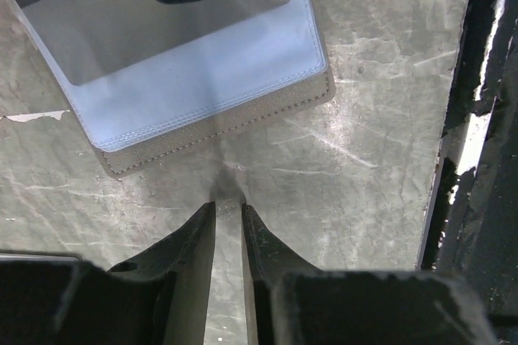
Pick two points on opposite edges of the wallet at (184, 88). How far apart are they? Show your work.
Physical size ≈ 10.8 cm
Opposite edges: (62, 88), (334, 88)
Size in the image = 334 − 62 = 272 px
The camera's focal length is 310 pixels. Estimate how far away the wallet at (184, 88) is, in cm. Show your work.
Depth = focal length × physical size ÷ size in the image = 310 × 10.8 ÷ 272 = 12.3 cm
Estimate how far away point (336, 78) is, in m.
0.130
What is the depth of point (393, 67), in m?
0.129
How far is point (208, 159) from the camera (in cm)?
14.3
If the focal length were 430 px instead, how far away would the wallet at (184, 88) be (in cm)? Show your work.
Depth = focal length × physical size ÷ size in the image = 430 × 10.8 ÷ 272 = 17.1 cm
